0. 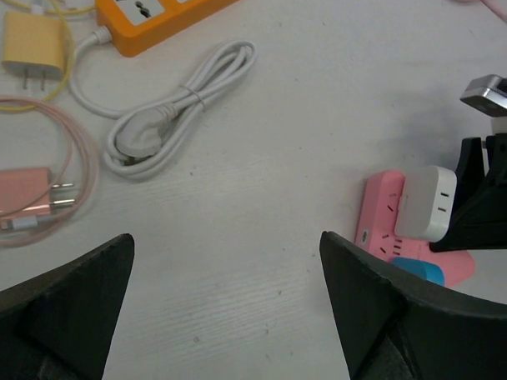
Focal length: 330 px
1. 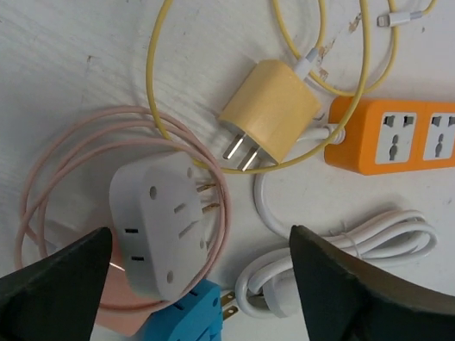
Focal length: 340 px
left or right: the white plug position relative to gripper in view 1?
Left.
